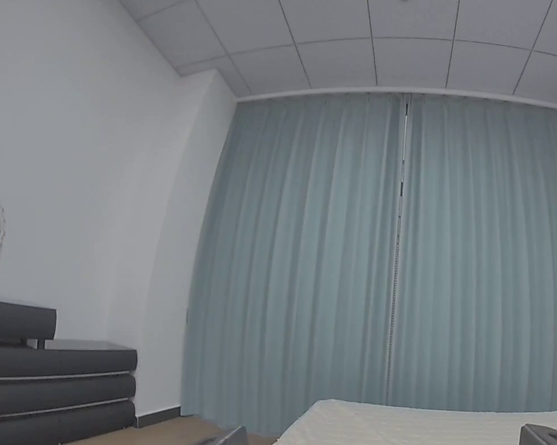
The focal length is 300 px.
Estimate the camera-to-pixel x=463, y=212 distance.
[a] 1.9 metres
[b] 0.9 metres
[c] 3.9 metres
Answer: a
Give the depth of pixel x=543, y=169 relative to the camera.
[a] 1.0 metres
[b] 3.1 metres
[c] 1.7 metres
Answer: c
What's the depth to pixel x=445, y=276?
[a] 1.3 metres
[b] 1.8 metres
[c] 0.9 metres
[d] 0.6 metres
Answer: b
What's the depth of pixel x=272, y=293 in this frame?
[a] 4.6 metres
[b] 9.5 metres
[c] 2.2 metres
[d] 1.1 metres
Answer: c
